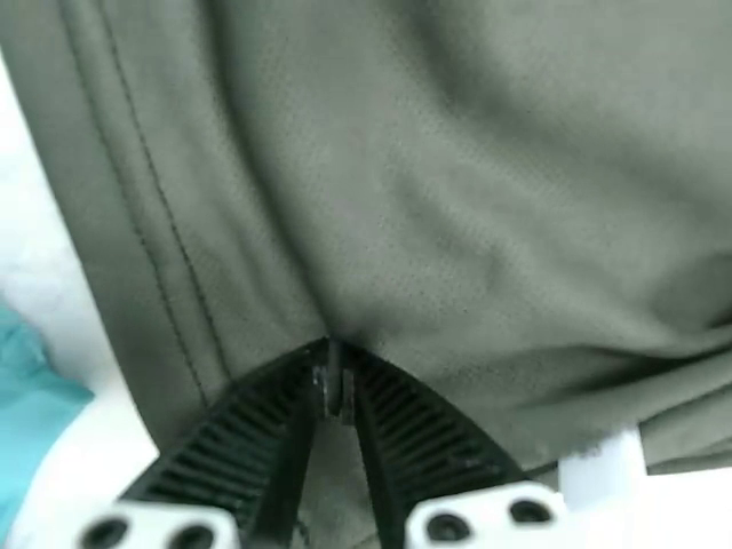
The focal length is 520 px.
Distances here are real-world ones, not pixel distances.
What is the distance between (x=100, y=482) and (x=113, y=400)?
0.025 metres

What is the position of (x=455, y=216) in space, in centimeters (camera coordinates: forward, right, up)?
(11.8, 2.1, 1.3)

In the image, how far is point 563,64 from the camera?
0.099m

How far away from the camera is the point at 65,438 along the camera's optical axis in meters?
0.131

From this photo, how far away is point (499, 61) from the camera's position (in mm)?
97

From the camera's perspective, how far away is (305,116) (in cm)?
11.0

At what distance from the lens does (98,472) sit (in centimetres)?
13.4

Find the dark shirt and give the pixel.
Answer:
[458, 173]

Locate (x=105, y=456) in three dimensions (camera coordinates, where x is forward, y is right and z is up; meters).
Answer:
(0.132, -0.066, -0.047)

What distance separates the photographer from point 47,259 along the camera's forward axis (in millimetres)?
116

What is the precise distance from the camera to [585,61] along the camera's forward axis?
3.89 inches

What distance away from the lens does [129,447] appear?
0.431 ft
